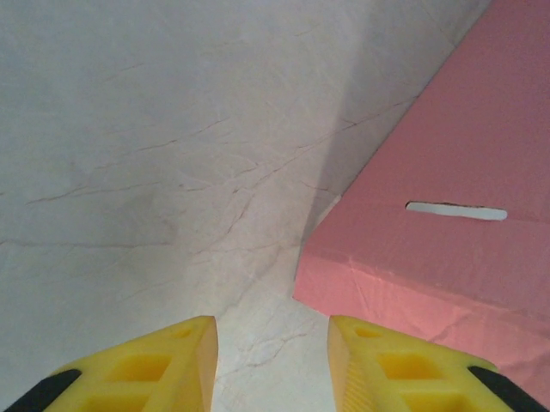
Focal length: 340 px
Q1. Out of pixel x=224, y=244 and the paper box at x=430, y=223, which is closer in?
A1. The closer one is the paper box at x=430, y=223.

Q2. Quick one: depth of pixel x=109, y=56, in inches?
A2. Pixel x=109, y=56 sits about 5.4 in away.

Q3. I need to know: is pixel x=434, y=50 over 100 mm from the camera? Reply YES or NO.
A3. YES

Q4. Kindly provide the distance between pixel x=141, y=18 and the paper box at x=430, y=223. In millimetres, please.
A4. The distance is about 144 mm.

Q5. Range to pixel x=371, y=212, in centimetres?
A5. Roughly 15.1 cm from the viewpoint.

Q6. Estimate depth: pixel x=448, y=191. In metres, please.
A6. About 0.127 m from the camera.

